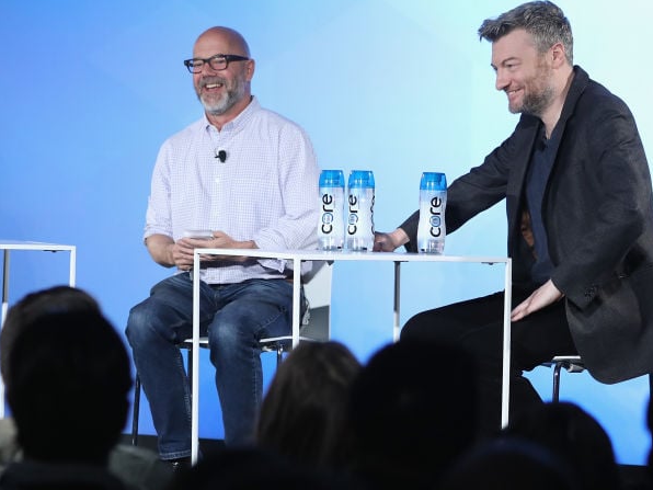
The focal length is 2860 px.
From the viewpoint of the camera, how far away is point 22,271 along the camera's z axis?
1220cm

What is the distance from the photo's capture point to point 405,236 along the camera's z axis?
859 centimetres

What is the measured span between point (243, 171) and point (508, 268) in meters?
1.86

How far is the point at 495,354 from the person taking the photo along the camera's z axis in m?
8.17

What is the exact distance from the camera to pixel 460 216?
8986 mm

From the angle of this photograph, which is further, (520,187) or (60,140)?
(60,140)

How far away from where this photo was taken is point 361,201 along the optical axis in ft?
26.4

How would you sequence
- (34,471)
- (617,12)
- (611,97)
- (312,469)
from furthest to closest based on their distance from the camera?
(617,12)
(611,97)
(34,471)
(312,469)

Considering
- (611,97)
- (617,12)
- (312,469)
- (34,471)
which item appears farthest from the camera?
(617,12)

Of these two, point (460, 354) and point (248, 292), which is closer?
point (460, 354)

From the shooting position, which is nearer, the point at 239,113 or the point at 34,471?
the point at 34,471

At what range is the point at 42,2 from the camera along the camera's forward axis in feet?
39.9

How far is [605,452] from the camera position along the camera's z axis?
4144 millimetres

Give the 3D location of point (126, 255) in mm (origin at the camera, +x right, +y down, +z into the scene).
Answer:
(-838, 46, 11999)

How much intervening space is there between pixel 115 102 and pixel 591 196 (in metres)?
4.23

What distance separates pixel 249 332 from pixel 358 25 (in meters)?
3.15

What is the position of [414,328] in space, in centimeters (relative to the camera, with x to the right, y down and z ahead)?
(26, 25, 849)

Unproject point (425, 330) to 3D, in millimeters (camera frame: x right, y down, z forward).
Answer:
(292, 251, 8421)

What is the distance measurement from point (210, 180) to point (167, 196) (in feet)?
0.88

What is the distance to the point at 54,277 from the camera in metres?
12.1

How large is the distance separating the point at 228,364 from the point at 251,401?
0.16 metres

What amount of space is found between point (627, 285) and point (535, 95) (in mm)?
682

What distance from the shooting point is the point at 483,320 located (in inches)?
330
